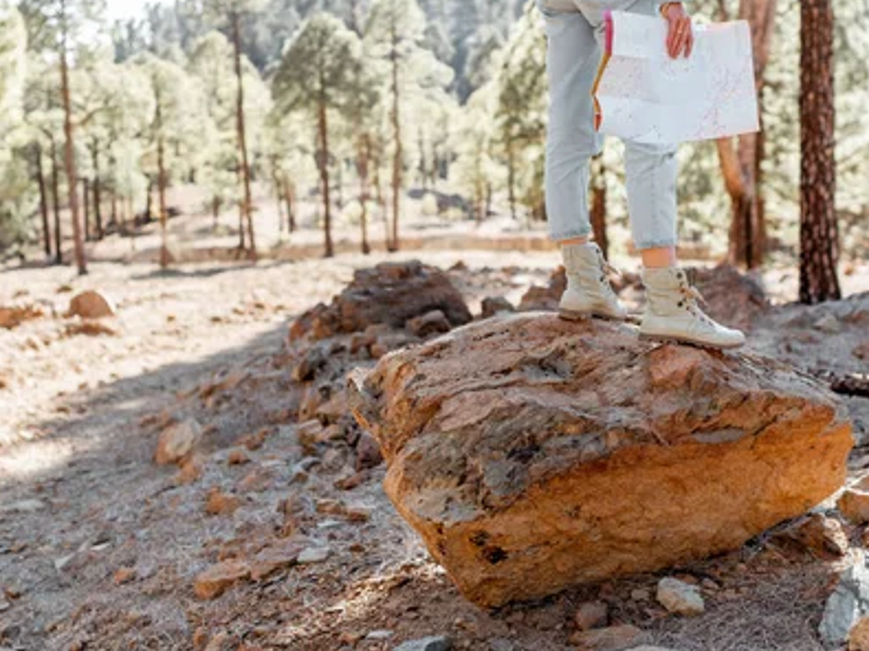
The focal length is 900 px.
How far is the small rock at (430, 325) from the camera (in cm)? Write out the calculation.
Edges: (405, 330), (448, 318)
Real size ≈ 38.4 cm
Apparent size = √((448 - 405)² + (330 - 318)²) = 45 px
Distance from the camera = focal length · real size / apparent size = 900 · 38.4 / 45 = 768.0 cm
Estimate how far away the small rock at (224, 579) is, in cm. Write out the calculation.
Edges: (194, 594), (246, 561)
Real size ≈ 27.1 cm
Apparent size = √((246 - 194)² + (594 - 561)²) = 62 px
Distance from the camera = focal length · real size / apparent size = 900 · 27.1 / 62 = 393.4 cm
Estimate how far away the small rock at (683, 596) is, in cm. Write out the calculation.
Edges: (655, 597), (704, 597)
Real size ≈ 15.5 cm
Apparent size = 704 - 655 = 49 px
Distance from the camera = focal length · real size / apparent size = 900 · 15.5 / 49 = 284.7 cm
